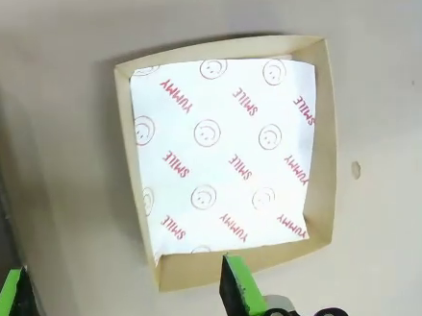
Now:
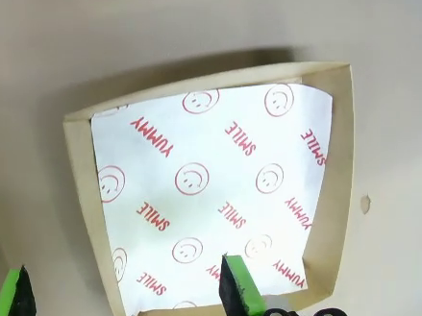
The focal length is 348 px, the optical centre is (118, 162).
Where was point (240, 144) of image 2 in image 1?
[245, 106]
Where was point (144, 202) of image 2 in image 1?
[169, 150]
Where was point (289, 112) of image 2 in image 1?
[283, 82]
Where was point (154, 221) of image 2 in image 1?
[176, 168]
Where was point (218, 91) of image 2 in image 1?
[227, 61]
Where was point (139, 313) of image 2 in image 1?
[162, 256]
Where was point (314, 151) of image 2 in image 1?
[305, 113]
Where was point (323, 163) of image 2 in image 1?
[313, 123]
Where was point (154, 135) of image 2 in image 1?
[177, 95]
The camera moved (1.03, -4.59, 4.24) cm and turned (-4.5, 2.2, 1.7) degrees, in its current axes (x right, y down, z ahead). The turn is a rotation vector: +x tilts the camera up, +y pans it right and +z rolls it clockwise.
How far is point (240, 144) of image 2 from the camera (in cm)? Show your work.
Same point in image 1: (245, 106)
Lens distortion: too large to triangulate
Depth ≈ 16.7 cm
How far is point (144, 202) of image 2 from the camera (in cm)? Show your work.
Same point in image 1: (169, 150)
Lens distortion: small
Corrected for the turn = (169, 150) rotated by (4.5, -2.2, -1.7) degrees = (155, 121)
Parallax in y = 121 − 202 = -81 px
Pixels from centre = 121 − 162 = -41 px
Depth = (focal length × move down − pixels from centre × move ahead) / parallax = (348 × (-4.59) − (-41) × 4.24) / (-81) = (-1597.32 − (-173.84)) / (-81) = -1423.48 / (-81) = 17.6 cm
